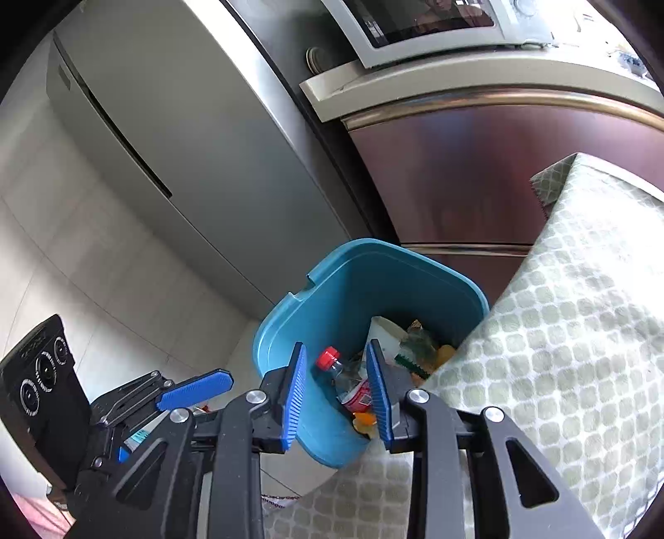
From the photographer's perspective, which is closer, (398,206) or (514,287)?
(514,287)

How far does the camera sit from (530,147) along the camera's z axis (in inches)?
10.61

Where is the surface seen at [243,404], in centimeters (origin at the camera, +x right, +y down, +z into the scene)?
(-3.0, 3.9, 7.5)

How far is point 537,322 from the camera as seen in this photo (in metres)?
0.107

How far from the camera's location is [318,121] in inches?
16.36

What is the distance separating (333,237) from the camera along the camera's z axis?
55.4 cm

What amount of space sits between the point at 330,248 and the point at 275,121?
12.48 inches

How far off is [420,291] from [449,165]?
0.874 feet

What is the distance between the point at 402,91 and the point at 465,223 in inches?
11.74

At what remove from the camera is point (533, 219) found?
0.372 m

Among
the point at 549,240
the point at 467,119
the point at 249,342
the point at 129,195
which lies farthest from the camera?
the point at 249,342

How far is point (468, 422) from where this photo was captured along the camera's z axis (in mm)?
66

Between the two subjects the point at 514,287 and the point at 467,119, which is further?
the point at 467,119

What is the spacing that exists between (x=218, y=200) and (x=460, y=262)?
0.611 metres

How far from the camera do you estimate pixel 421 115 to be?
324 millimetres

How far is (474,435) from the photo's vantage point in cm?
6.1

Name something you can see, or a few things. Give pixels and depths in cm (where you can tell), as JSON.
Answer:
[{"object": "red-capped bottle", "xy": [332, 360], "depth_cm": 30.5}, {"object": "cloth-covered desk", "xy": [581, 373]}, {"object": "paper cup", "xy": [383, 331], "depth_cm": 33.0}, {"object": "bin", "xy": [327, 290], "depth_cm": 32.6}]

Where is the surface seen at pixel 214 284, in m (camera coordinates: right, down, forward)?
(-0.574, -0.012, 1.134)
